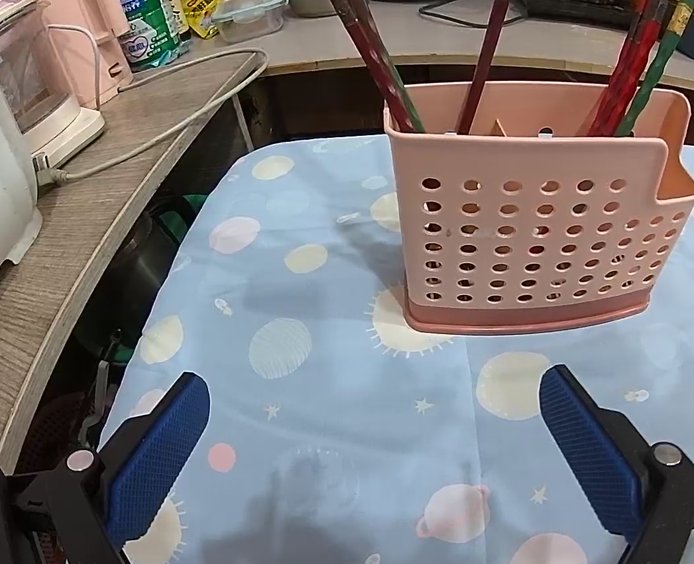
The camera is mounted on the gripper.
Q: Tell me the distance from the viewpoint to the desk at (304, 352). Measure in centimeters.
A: 27.5
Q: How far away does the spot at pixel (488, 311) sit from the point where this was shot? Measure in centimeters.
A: 24.8
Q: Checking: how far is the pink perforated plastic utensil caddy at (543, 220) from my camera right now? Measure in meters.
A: 0.185
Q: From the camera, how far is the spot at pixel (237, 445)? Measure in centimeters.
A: 24.0
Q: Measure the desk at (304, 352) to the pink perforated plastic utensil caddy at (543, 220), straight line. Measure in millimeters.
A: 174
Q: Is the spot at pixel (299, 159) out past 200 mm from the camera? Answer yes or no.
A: yes
